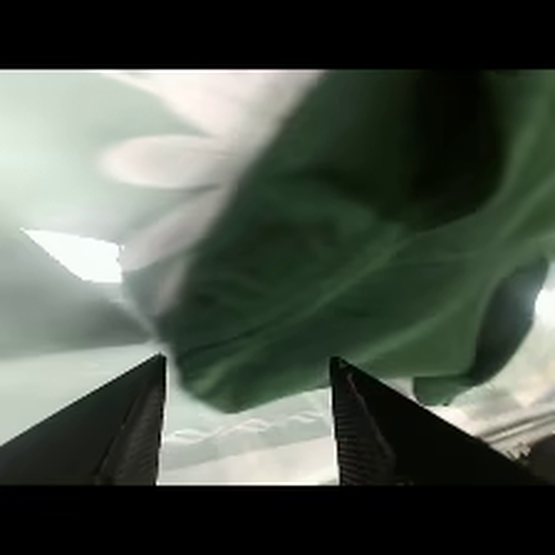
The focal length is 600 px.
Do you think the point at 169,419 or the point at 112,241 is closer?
the point at 112,241

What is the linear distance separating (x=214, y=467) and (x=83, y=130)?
0.160 m

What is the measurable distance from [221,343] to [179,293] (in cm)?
2.8

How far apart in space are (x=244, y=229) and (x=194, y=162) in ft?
0.091

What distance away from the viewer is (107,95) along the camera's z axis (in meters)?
0.113

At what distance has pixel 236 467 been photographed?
249 mm

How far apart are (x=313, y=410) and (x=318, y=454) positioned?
49 mm

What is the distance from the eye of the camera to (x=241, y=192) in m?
0.148

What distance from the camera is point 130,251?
14.1 centimetres

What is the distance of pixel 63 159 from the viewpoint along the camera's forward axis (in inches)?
4.57

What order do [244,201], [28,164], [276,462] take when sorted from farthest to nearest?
1. [276,462]
2. [244,201]
3. [28,164]

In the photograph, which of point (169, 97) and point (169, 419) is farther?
point (169, 419)

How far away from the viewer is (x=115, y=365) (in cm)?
16.4

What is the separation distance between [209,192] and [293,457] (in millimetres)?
172

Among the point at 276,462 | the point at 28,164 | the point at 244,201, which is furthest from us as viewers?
the point at 276,462

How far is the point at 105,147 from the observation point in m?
0.120

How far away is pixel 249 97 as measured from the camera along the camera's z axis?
0.131 metres

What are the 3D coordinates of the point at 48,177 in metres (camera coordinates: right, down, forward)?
(-0.041, -0.022, 0.117)

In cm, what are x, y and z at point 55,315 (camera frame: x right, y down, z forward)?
(-4.8, 0.7, 14.1)

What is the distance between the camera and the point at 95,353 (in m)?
0.156

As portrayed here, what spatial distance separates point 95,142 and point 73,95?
11 millimetres

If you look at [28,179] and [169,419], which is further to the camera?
[169,419]

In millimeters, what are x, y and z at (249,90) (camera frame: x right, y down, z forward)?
(-2, -43, 130)
